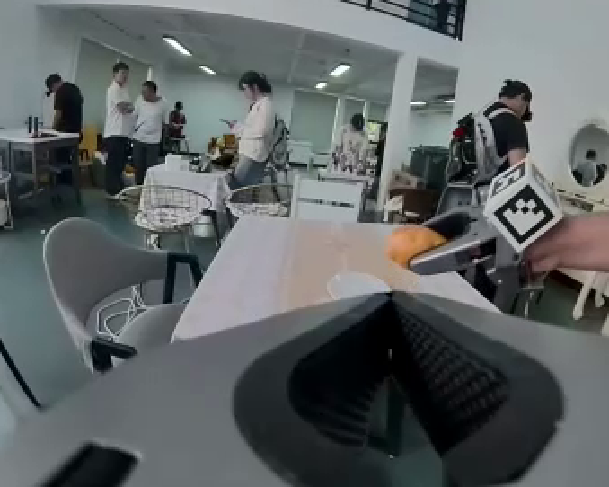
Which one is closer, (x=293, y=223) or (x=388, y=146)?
(x=293, y=223)

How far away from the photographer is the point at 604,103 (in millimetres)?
1158

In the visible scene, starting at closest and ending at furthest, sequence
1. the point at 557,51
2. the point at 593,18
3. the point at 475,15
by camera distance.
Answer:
the point at 593,18, the point at 557,51, the point at 475,15

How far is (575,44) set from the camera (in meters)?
1.222

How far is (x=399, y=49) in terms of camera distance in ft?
9.417

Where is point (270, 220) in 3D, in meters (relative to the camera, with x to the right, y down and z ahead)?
(-0.135, -0.089, 1.111)

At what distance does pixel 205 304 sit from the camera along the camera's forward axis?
23.91 inches

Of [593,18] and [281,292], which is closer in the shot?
[281,292]

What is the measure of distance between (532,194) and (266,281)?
61.2 centimetres

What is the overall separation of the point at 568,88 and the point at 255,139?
3035mm

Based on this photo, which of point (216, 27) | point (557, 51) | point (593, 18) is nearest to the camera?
point (593, 18)

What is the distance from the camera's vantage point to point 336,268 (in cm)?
79.7

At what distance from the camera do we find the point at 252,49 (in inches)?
178.02

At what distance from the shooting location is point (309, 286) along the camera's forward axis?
703 millimetres

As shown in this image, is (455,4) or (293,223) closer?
(293,223)

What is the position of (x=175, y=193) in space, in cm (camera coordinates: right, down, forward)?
(-98.8, -33.5, 207.3)

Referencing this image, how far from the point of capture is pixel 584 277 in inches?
66.63

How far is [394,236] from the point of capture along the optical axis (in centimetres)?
34.5

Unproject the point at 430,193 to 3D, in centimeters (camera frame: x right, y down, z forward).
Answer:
(121.2, -45.6, 242.7)

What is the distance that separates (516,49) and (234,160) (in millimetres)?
3452

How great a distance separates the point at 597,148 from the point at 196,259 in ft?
9.708

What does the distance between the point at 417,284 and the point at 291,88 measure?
7.722 m

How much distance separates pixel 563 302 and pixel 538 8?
3.219 metres
